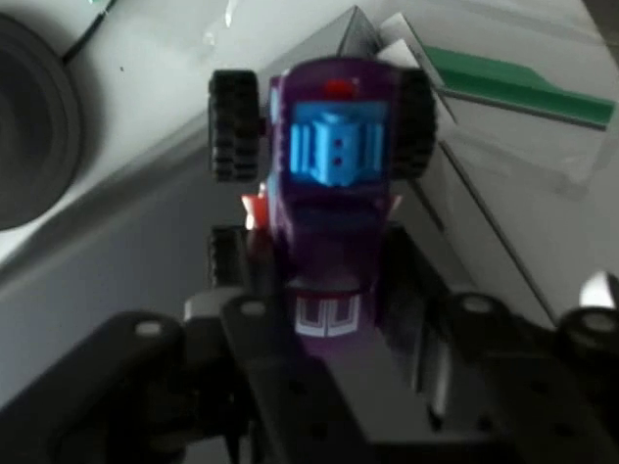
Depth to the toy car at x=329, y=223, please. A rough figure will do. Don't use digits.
Six inches
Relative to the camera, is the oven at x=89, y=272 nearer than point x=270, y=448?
No
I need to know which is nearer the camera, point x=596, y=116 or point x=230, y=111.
Point x=230, y=111
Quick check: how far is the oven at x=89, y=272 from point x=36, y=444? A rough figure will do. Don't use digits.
Seven inches
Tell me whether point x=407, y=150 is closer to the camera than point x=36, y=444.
No
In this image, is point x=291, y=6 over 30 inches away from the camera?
No
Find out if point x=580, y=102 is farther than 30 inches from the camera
No
